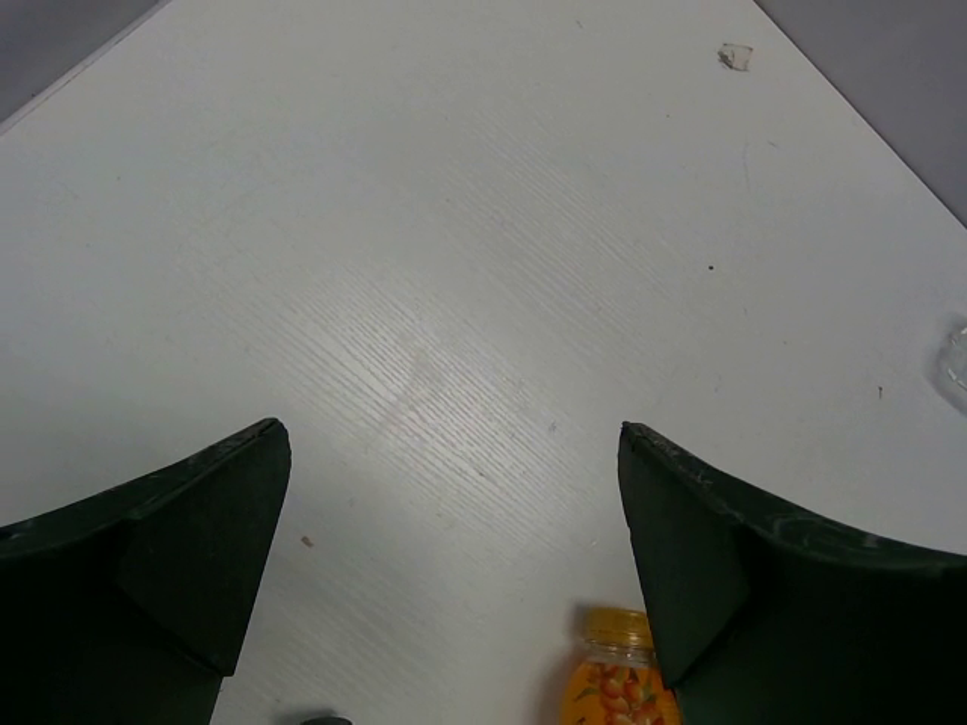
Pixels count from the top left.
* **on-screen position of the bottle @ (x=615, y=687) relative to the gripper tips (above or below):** below
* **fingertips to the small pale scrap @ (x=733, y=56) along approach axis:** 36 centimetres
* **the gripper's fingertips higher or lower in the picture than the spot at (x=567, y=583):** higher
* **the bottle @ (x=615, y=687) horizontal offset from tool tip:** right by 8 centimetres
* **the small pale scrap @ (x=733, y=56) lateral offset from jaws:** right by 19 centimetres
